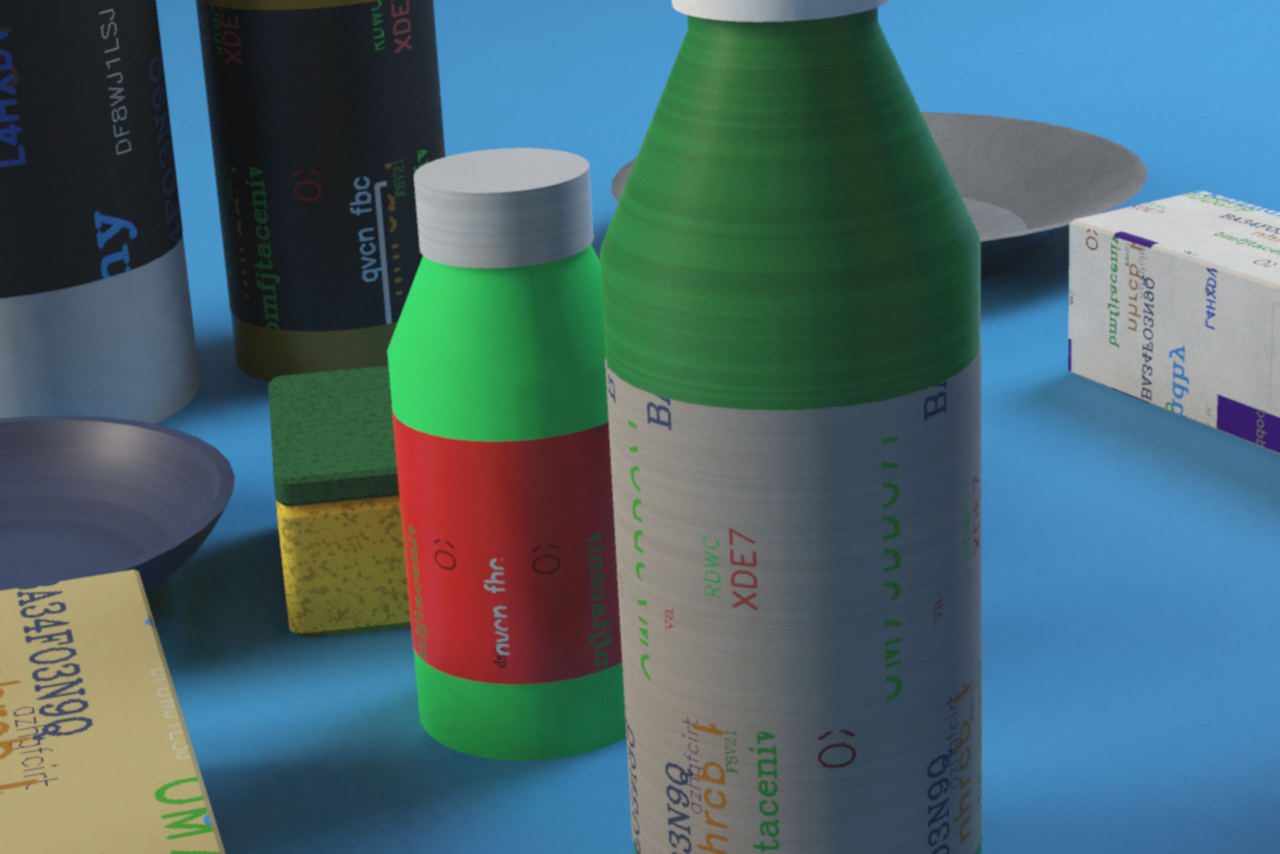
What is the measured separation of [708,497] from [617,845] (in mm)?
93

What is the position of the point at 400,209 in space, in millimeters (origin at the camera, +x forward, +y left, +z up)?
(628, 60, 55)

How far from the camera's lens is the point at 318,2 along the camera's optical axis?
60.3 cm

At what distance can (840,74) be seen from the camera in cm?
33.2

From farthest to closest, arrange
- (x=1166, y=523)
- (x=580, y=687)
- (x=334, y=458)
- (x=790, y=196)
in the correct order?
(x=1166, y=523) > (x=334, y=458) > (x=580, y=687) > (x=790, y=196)

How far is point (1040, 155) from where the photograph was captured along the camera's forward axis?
76.1cm

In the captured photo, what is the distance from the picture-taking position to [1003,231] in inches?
28.55

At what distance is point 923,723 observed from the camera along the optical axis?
356 mm

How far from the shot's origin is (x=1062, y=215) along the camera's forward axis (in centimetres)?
71.9

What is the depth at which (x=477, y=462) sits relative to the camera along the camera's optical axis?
42.3cm

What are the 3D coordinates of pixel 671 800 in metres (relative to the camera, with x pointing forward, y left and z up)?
(0.364, -0.005, -0.054)

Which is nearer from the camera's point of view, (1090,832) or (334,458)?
(1090,832)

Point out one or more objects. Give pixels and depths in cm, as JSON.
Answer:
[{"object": "bottle", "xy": [508, 461], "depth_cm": 42.2}]

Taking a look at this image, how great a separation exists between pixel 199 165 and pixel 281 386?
35.0cm

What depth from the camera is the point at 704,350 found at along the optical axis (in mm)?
334

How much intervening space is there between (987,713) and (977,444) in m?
0.108

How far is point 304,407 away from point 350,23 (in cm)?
12.8

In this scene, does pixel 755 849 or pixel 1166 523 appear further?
pixel 1166 523
